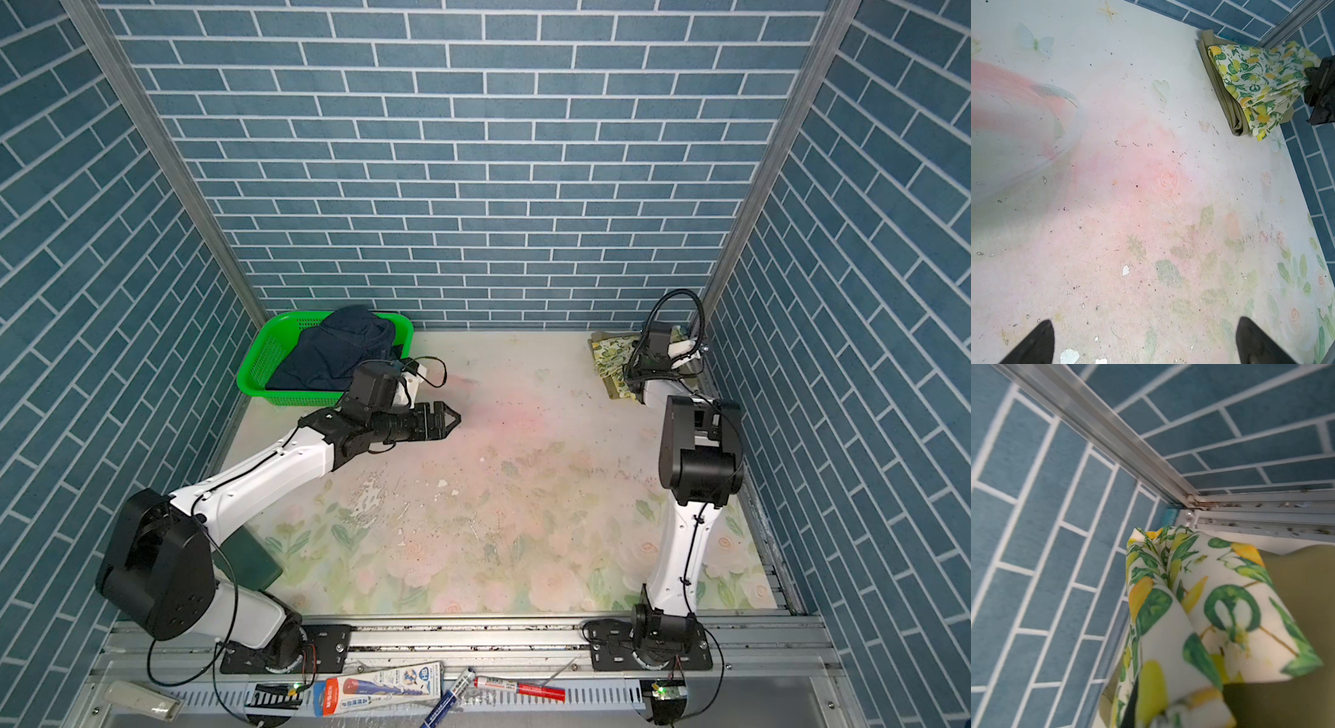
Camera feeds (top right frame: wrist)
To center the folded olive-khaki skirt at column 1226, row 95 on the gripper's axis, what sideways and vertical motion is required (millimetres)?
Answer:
right 162; up 63
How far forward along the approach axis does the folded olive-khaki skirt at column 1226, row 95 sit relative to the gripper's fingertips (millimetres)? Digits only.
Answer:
409
